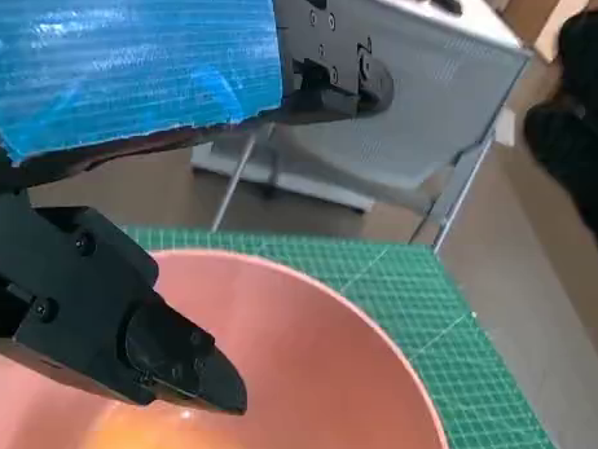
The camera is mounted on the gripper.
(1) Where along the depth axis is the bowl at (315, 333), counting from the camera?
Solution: 29.2 centimeters
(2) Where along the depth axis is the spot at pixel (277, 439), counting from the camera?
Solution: 29.0 centimeters
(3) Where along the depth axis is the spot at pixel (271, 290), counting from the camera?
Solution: 28.9 centimeters
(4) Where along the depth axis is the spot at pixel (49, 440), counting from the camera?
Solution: 23.1 centimeters
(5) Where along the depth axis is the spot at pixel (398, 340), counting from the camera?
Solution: 41.2 centimeters
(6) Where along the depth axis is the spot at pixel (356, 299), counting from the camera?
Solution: 43.4 centimeters
